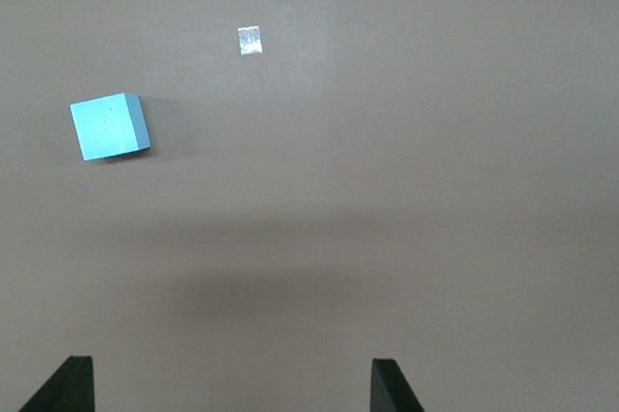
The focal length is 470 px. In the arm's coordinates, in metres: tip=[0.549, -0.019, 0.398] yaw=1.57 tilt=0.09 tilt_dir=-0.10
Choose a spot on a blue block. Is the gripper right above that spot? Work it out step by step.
Blue block: pixel (110, 124)
Going straight down, the gripper lands at: (258, 185)
Gap right in the image ≈ -0.151 m
Gap up in the image ≈ 0.076 m
Image right, in the arm's axes = (cos(yaw), sin(yaw)) = (cos(1.57), sin(1.57)) = (0.001, 1.000)
Image up, in the arm's axes = (-sin(yaw), cos(yaw)) = (-1.000, 0.001)
Move = gap right * image right + gap up * image up = -0.151 * (0.001, 1.000) + 0.076 * (-1.000, 0.001) = (-0.076, -0.151) m
Goal = tip + move = (0.549, -0.019) + (-0.076, -0.151) = (0.473, -0.170) m
Distance to move = sqrt((-0.076)^2 + (-0.151)^2) = 0.169 m
Lined up (within 0.02 m)? 0.169 >= 0.02, so no
